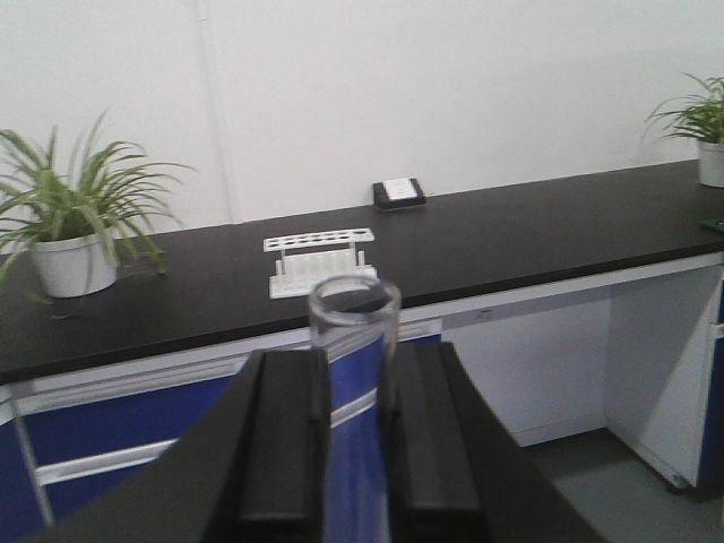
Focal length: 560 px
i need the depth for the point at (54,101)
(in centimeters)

Its depth is about 144.9 cm.

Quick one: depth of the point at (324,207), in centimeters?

The point at (324,207) sits about 171.8 cm away.

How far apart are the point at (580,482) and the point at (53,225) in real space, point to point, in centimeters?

My estimate is 151.5 cm.

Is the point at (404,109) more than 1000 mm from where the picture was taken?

Yes.

